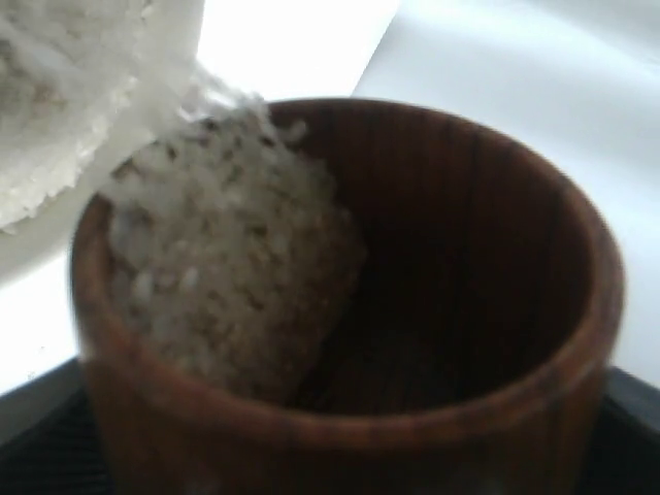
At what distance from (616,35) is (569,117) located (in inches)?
4.81

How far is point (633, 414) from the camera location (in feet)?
0.24

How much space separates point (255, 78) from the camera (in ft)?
1.02

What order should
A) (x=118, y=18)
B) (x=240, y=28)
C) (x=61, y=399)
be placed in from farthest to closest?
1. (x=240, y=28)
2. (x=118, y=18)
3. (x=61, y=399)

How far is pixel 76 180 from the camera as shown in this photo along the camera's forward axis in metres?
0.14

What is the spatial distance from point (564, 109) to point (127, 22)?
20.18 inches

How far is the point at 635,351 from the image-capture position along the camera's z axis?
0.47m

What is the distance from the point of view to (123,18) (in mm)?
134

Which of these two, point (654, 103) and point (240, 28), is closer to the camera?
point (240, 28)

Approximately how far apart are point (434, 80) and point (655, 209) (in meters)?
0.26

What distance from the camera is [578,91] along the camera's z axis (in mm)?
550

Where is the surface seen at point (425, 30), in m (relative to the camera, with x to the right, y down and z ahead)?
(0.109, -0.222, 0.578)

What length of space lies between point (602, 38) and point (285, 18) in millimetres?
428

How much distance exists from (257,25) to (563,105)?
0.39 meters

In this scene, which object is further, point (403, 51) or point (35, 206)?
point (403, 51)

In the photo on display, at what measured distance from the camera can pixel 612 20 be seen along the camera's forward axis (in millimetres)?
580

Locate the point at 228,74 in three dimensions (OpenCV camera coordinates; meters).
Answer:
(-0.055, -0.083, 0.279)

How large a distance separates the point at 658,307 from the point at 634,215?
3.61 inches

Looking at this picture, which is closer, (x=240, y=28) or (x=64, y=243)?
(x=64, y=243)

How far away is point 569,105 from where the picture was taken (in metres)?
0.55

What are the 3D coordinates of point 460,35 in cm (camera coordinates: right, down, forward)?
(14.8, -21.5, 57.5)

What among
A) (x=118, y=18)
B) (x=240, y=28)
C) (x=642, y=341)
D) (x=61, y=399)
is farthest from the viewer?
(x=642, y=341)

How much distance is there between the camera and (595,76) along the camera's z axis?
555 millimetres
